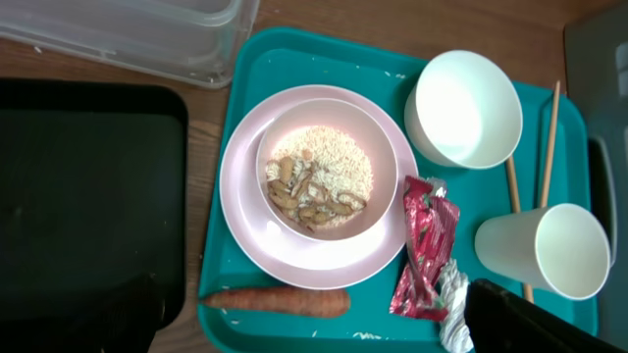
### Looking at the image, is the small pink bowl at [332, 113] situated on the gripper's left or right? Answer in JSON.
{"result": "right"}

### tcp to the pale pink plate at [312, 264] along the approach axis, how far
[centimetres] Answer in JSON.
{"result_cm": 15.4}

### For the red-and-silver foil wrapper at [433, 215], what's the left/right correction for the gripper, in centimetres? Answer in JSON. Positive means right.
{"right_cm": 10.4}

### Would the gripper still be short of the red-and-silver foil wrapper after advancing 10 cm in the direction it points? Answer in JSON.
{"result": true}

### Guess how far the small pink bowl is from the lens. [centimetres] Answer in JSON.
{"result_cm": 29.8}

